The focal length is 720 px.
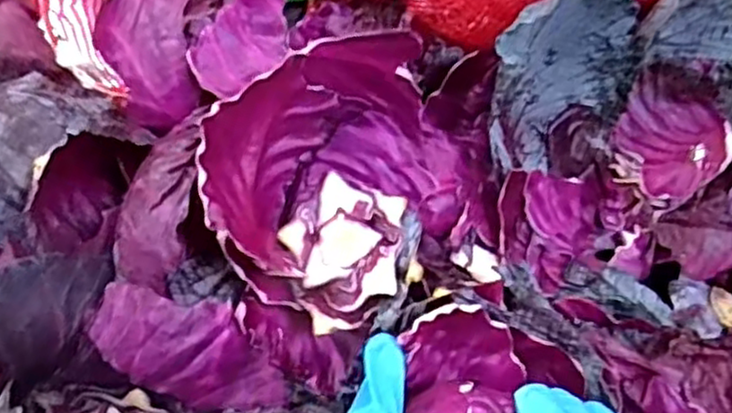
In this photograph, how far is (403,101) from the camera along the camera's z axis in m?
0.384

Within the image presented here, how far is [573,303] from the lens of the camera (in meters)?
0.389

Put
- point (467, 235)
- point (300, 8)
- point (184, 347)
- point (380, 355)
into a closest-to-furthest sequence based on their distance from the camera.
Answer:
point (380, 355)
point (184, 347)
point (467, 235)
point (300, 8)

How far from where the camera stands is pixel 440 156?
423 mm

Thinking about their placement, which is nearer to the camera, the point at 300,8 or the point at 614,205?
the point at 614,205

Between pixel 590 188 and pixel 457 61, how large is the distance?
0.105 meters

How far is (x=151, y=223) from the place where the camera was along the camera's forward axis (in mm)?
350

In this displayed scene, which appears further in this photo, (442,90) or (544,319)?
(442,90)

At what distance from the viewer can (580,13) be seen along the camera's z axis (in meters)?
0.405

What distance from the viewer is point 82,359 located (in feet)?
1.208

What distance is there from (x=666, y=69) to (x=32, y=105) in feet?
1.242

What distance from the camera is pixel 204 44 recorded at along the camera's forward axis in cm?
40.5

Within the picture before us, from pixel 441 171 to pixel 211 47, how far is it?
0.148 metres

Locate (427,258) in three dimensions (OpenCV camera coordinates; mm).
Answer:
(34, 29, 397)

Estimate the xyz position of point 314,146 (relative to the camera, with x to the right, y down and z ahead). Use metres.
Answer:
(-0.029, -0.033, 0.397)

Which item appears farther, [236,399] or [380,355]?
[236,399]

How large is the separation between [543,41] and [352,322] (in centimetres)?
19.2

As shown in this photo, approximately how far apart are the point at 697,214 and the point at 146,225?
309mm

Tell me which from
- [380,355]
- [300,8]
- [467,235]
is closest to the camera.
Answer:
[380,355]

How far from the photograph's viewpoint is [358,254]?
0.372 m

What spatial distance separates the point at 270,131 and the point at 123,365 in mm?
139

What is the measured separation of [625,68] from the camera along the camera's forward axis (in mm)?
418

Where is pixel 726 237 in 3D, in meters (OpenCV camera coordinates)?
(0.204, 0.018, 0.407)
